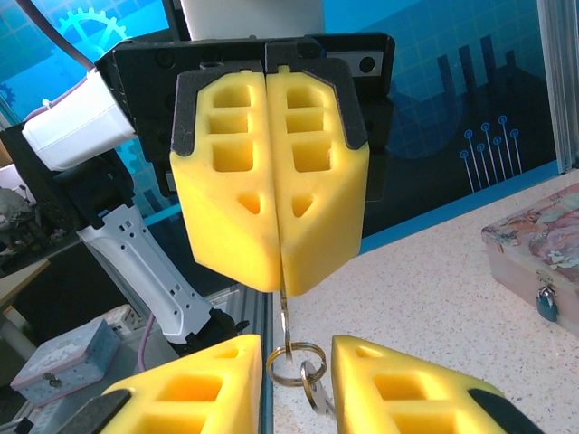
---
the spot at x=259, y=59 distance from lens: 11.7 centimetres.
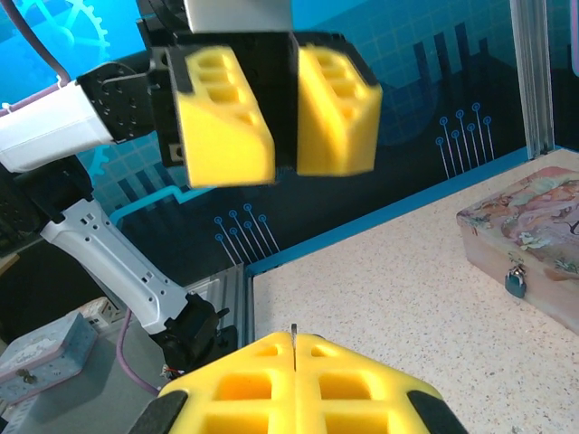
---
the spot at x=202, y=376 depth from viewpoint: 6.9 centimetres.
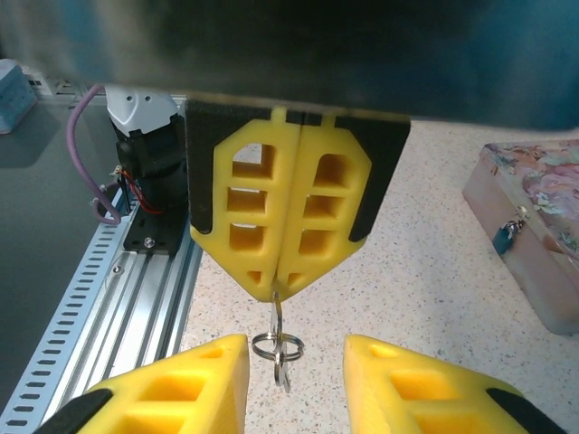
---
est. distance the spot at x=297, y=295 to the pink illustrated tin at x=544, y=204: 31.1 centimetres.
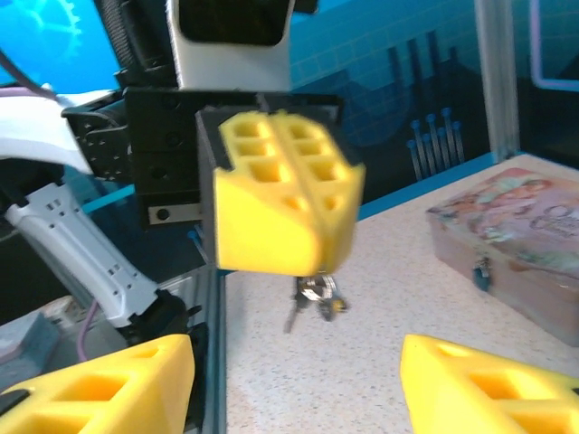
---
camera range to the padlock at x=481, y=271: 46.3 centimetres.
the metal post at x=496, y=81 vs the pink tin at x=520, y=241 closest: The pink tin.
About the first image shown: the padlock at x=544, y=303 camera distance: 42.7 centimetres.
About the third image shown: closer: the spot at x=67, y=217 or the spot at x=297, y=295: The spot at x=297, y=295.
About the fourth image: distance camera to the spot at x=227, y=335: 60.2 centimetres.
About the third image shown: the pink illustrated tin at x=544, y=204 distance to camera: 41.4 centimetres.
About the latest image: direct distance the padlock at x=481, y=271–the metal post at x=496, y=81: 50.8 centimetres.
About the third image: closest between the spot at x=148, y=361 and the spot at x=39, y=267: The spot at x=148, y=361.
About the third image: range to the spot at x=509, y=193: 43.6 centimetres.
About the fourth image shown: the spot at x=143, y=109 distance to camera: 13.5 centimetres.
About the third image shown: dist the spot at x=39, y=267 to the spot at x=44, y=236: 5.1 centimetres.
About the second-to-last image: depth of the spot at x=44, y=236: 47.5 centimetres.
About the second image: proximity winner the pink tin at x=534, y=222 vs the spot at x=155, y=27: The spot at x=155, y=27.
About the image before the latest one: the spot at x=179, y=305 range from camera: 41.1 centimetres.
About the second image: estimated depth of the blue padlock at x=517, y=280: 44.7 centimetres.
